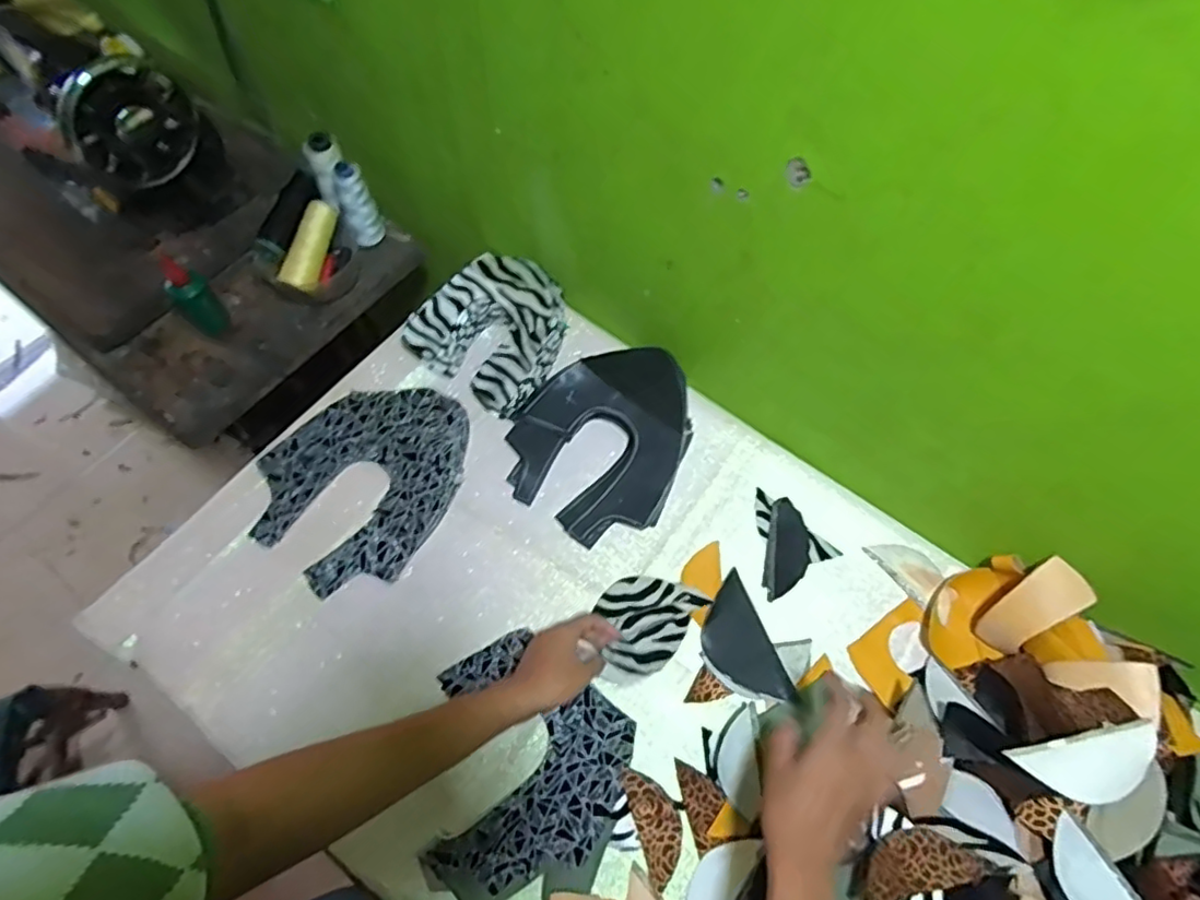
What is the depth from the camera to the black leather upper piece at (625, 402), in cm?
73.5
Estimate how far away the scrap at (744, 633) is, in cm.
65.3
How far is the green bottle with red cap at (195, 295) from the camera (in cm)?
77.2
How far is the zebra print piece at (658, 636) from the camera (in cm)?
65.8
